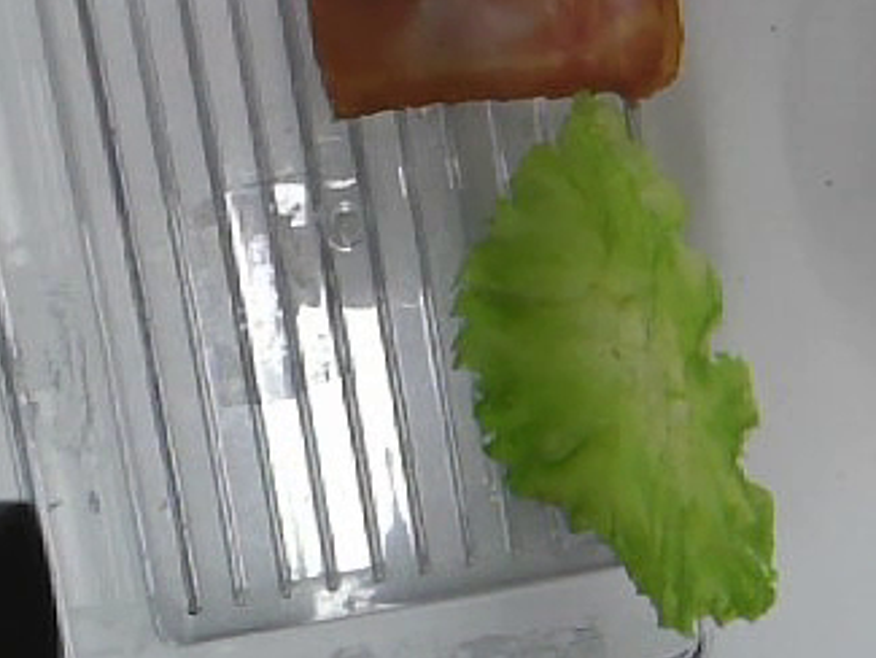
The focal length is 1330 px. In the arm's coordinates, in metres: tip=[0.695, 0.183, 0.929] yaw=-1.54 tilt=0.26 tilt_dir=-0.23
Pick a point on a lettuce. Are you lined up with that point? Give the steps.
Lettuce: pixel (605, 362)
Where the gripper would land: (498, 279)
Offset right in the picture ~ 0.023 m
Offset up in the picture ~ -0.017 m
Picture right, in the arm's axes = (cos(yaw), sin(yaw)) = (cos(-1.54), sin(-1.54)) = (0.031, -1.000)
Picture up, in the arm's axes = (-sin(yaw), cos(yaw)) = (1.000, 0.031)
Move = offset right * picture right + offset up * picture up = 0.023 * (0.031, -1.000) + (-0.017) * (1.000, 0.031) = (-0.016, -0.024) m
New position = tip + move = (0.695, 0.183) + (-0.016, -0.024) = (0.679, 0.159) m
Length of the move = sqrt((-0.016)**2 + (-0.024)**2) = 0.029 m
Lined up (within 0.02 m)? 0.029 >= 0.02, so no
